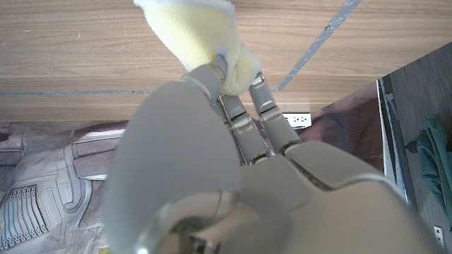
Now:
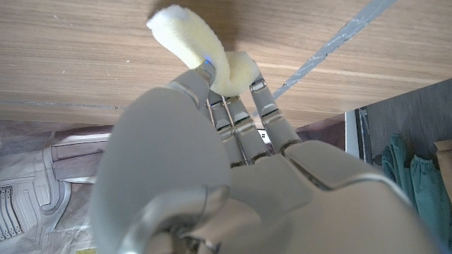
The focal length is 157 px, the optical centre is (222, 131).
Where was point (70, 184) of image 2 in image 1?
[91, 182]
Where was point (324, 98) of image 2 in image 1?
[371, 49]
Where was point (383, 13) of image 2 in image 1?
out of view
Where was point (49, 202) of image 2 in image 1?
[71, 200]
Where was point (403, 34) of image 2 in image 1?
out of view
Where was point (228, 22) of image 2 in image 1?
out of view
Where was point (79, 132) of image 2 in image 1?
[97, 128]
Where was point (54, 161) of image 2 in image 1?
[75, 158]
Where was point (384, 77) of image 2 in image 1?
out of view
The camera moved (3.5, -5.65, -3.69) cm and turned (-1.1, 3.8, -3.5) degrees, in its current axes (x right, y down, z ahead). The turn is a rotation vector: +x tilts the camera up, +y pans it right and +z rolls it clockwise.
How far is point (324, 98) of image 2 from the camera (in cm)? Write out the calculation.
Same point in image 1: (371, 49)
Lens distortion: small, but non-square pixels can throw off triangulation
Depth by eye ≈ 31.5 cm
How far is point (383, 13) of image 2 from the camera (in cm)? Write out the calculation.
Same point in image 1: out of view, so can't triangulate
Depth by eye ≈ 13.3 cm
